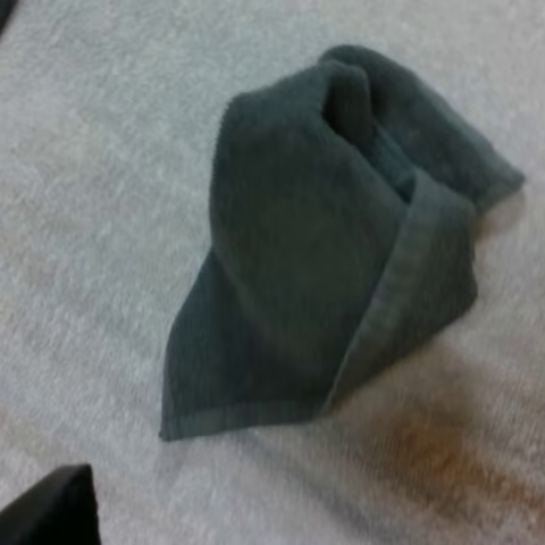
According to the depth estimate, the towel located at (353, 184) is 0.36 m from the camera.
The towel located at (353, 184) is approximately 0.15 m in width.
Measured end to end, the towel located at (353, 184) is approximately 0.20 m.
